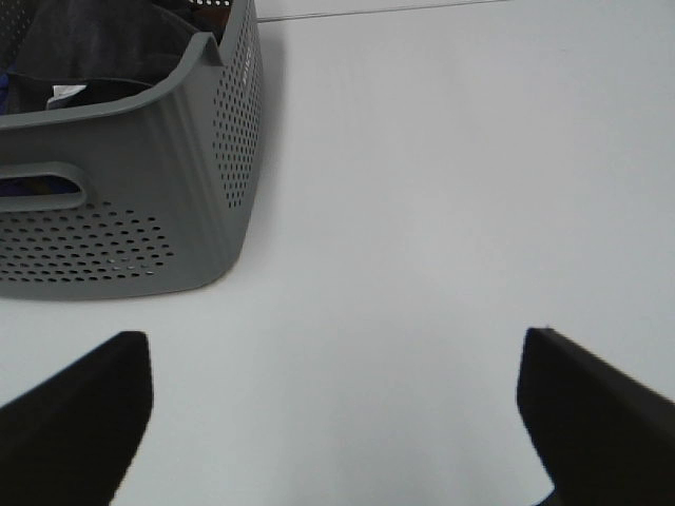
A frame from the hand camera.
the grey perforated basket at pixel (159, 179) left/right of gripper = left
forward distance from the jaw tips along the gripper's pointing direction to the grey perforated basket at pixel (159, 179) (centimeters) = 21.5
